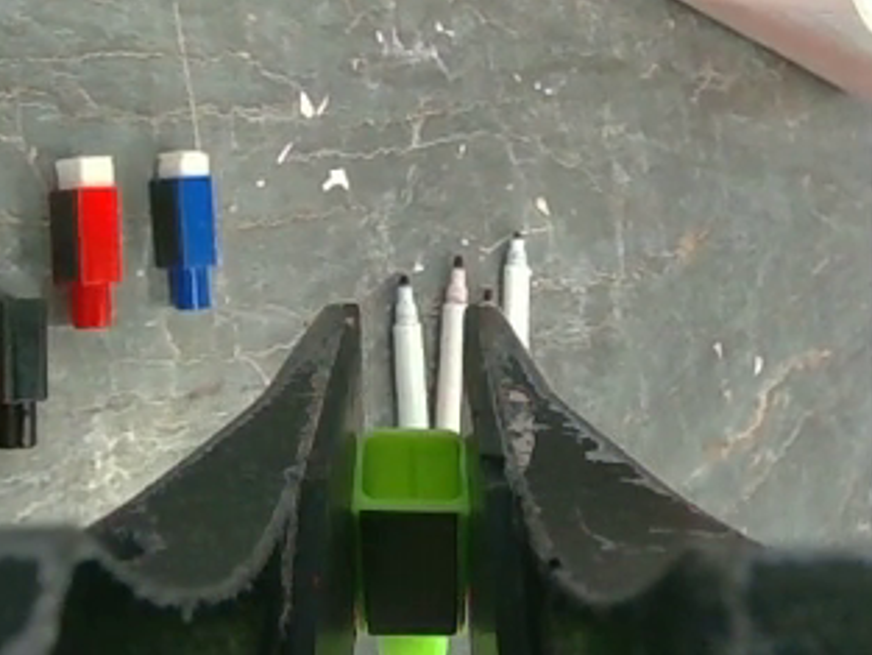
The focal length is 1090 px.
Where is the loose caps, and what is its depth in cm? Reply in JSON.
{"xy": [12, 366], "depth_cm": 23.8}
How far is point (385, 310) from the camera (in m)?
0.349
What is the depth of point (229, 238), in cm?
30.2
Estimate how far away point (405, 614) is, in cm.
12.5
